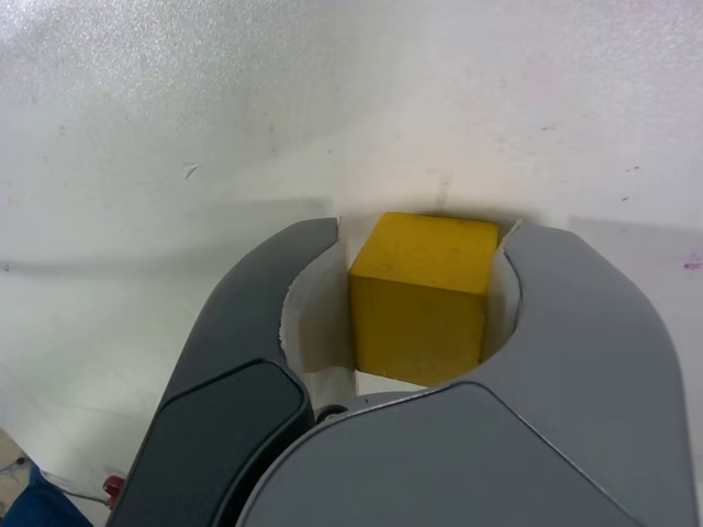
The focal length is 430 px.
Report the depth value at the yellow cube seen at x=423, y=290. approximately 10.8 cm
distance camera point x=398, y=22 approximately 11.6 cm
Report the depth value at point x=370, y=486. approximately 5.2 cm
